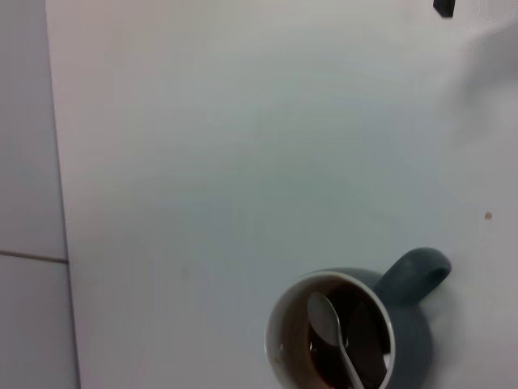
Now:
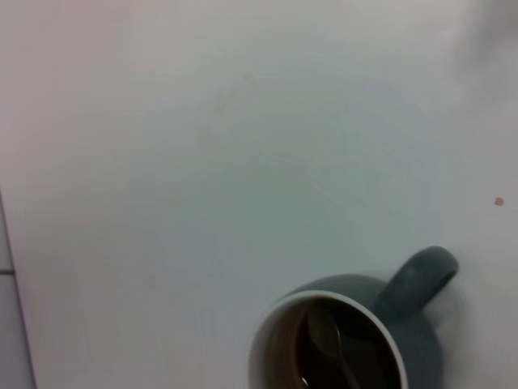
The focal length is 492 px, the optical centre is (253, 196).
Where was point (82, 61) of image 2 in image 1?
[143, 86]
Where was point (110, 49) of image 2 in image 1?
[168, 77]
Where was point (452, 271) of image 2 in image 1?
[443, 269]
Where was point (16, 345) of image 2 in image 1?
[64, 325]
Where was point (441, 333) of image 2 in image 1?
[434, 326]
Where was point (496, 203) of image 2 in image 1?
[485, 216]
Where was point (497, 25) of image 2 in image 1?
[494, 70]
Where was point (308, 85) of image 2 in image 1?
[333, 113]
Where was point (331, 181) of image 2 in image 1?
[348, 194]
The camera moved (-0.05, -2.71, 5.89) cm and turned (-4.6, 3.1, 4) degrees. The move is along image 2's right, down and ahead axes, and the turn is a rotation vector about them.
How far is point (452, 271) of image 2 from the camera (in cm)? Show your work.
Match in image 1: (443, 269)
Lens distortion: small
Corrected for the turn = (443, 269) rotated by (4.6, -3.1, -4) degrees = (415, 216)
Disparity in y = 216 - 271 = -55 px
Pixels from centre = 216 - 196 = 20 px
Depth = (focal length * move down - pixels from centre * move ahead) / disparity = (492 * (-2.71) - 20 * 5.89) / (-55) = (-1333.32 - 117.8) / (-55) = -1451.12 / (-55) = 26.4 cm
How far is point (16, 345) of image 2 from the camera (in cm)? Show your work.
Match in image 1: (64, 325)
Lens distortion: small
Corrected for the turn = (64, 325) rotated by (4.6, -3.1, -4) degrees = (45, 300)
Disparity in y = 300 - 345 = -45 px
Pixels from centre = 300 - 196 = 104 px
Depth = (focal length * move down - pixels from centre * move ahead) / disparity = (492 * (-2.71) - 104 * 5.89) / (-45) = (-1333.32 - 612.56) / (-45) = -1945.88 / (-45) = 43.2 cm
